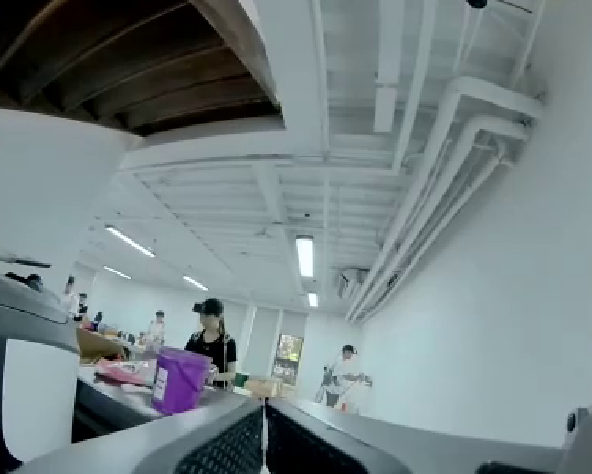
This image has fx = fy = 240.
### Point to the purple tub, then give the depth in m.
(177, 380), 0.5 meters

